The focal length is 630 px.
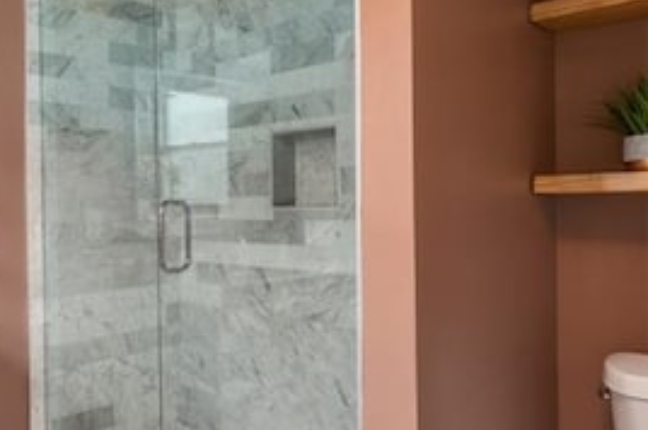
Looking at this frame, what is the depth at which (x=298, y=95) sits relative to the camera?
7.65 feet

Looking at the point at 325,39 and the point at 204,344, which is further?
the point at 204,344

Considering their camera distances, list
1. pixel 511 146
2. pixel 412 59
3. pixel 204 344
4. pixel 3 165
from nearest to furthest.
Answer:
pixel 412 59 < pixel 511 146 < pixel 3 165 < pixel 204 344

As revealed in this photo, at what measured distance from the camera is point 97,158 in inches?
97.4

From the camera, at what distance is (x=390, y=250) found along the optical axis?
1.37m

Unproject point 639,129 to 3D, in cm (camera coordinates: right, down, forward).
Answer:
(76, -22, 181)

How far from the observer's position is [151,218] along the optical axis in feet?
8.36

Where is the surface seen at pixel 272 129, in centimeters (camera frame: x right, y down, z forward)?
(-22, -33, 243)

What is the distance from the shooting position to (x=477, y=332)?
1593 mm

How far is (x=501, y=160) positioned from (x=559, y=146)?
1.35 feet

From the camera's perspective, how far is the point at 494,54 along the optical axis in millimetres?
1670

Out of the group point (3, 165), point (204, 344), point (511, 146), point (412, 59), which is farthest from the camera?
point (204, 344)

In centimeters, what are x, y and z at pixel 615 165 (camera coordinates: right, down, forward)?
(76, -14, 196)

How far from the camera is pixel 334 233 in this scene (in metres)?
2.30

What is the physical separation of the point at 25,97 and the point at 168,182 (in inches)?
26.2

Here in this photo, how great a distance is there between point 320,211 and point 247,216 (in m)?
0.34

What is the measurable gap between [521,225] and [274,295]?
1.05m

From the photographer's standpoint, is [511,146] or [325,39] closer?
[511,146]

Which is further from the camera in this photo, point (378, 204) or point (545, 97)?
point (545, 97)

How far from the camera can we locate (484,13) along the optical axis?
1614 mm

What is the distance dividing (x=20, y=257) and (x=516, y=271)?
5.52 feet

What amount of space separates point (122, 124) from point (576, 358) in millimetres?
1790

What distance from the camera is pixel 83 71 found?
2.43 metres
